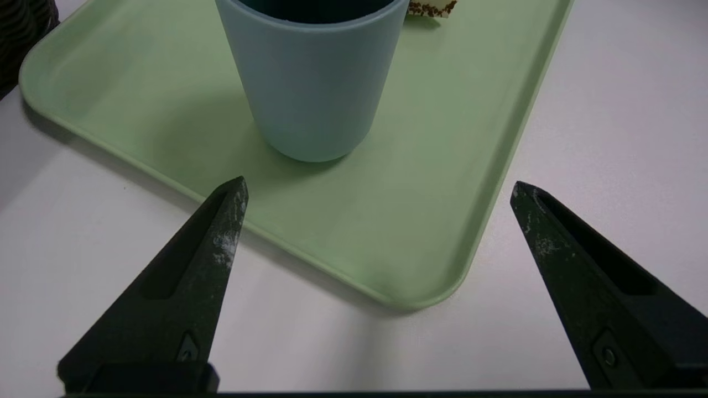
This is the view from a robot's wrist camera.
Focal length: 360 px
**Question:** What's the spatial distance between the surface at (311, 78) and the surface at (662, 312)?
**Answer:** The straight-line distance between the surface at (311, 78) and the surface at (662, 312) is 12.0 centimetres.

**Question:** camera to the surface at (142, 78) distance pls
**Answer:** The surface at (142, 78) lies at roughly 21.6 centimetres from the camera.

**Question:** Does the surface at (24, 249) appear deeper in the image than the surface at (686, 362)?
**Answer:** yes

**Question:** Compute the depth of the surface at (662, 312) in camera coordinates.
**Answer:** In this image, the depth of the surface at (662, 312) is roughly 7.1 centimetres.

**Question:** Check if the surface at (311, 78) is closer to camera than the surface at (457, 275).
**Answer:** yes

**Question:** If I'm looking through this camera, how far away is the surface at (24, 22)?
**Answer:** Measured from the camera, the surface at (24, 22) is 19.2 centimetres away.

